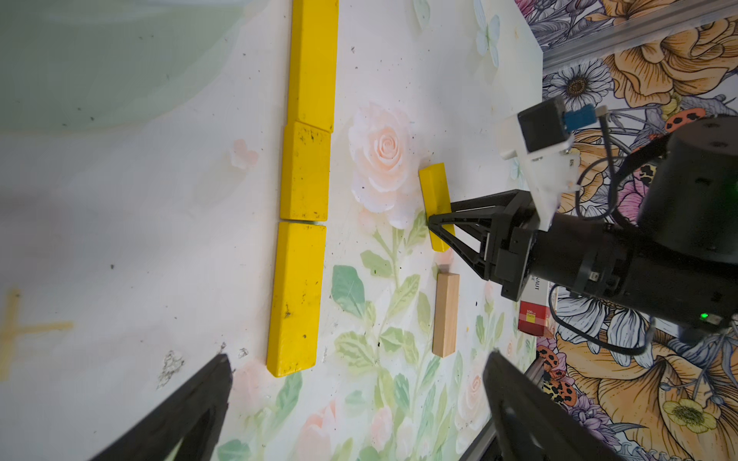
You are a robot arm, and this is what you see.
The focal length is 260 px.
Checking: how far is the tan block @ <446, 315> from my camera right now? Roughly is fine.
29 centimeters

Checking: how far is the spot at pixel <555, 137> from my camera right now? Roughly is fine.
20 centimeters

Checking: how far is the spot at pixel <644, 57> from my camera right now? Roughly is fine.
56 centimeters

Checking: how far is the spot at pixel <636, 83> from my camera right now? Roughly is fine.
57 centimeters

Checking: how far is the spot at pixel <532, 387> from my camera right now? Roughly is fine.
8 centimeters

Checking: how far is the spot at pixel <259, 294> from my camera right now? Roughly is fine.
16 centimeters

